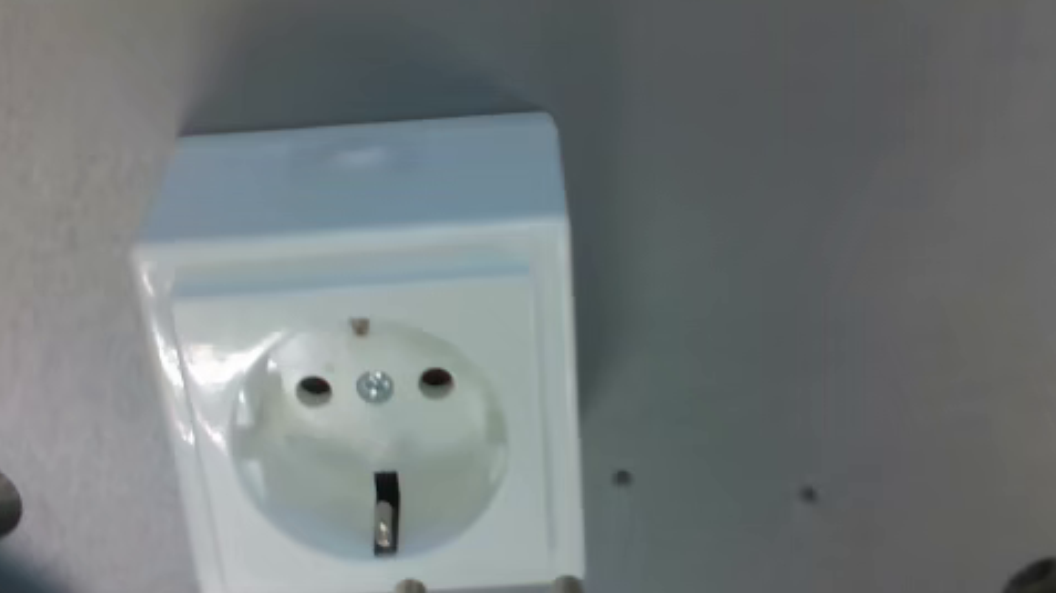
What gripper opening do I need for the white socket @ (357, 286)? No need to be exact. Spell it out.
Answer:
Six centimetres.
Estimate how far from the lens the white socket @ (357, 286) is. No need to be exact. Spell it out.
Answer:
Eighteen centimetres.
